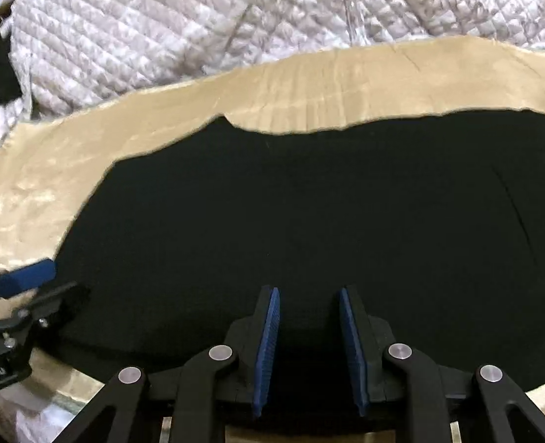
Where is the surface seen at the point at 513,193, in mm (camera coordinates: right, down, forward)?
(129, -15, 125)

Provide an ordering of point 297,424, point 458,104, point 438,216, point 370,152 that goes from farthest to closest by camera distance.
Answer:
1. point 458,104
2. point 370,152
3. point 438,216
4. point 297,424

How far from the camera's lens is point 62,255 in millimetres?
204

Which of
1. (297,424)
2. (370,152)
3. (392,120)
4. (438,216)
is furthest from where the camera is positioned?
(392,120)

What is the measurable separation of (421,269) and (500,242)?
1.78 inches

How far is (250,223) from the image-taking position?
16.9 cm

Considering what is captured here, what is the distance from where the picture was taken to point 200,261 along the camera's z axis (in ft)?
0.529

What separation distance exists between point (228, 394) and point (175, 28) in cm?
56.8

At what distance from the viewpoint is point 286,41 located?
46.0 centimetres

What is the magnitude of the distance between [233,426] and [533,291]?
5.74 inches

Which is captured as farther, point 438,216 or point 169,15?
point 169,15

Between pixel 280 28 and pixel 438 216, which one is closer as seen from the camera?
pixel 438 216

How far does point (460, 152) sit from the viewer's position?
0.495 ft

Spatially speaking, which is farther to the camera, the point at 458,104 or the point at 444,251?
the point at 458,104

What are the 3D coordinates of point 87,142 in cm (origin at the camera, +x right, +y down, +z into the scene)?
(-28.9, -11.9, 39.4)

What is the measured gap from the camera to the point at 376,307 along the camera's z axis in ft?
0.379

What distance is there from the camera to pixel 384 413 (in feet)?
0.200

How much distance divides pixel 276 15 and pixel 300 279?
0.474 metres

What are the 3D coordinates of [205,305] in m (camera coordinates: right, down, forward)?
(-0.033, 0.041, 0.141)

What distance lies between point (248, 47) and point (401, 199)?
45.3 centimetres

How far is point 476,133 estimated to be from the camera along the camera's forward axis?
156mm

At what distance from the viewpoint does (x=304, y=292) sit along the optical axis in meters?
0.130

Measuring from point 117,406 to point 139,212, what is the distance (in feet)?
0.567
